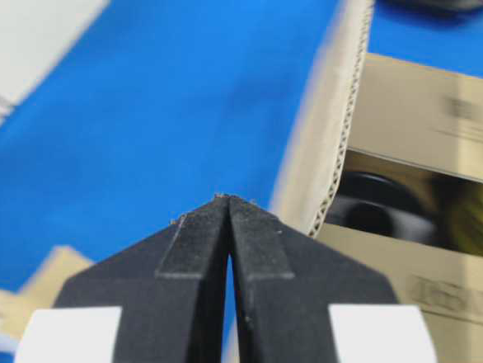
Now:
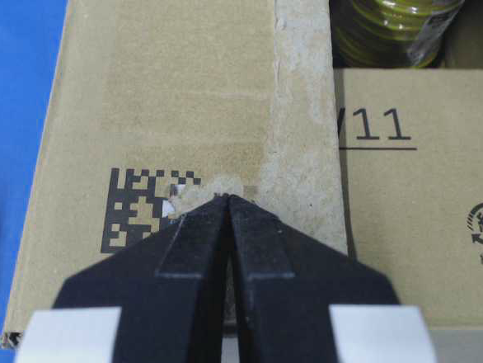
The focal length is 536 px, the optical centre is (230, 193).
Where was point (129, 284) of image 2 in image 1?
on the gripper
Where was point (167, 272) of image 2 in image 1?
on the gripper
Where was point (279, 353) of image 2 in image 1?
on the gripper
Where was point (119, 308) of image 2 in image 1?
on the gripper
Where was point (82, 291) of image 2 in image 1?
on the gripper
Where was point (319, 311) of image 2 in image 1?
on the gripper
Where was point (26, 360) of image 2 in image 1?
on the gripper
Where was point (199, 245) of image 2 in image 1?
on the gripper
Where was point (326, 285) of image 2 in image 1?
on the gripper
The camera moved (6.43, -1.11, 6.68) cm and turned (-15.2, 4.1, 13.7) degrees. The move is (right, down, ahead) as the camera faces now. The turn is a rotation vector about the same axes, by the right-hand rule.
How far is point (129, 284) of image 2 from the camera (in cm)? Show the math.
Match in image 1: it moves with the camera, so can't triangulate
Depth by eye ≈ 9.4 cm
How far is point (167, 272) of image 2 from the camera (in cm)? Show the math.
Match in image 1: it moves with the camera, so can't triangulate
Depth by eye ≈ 9.9 cm
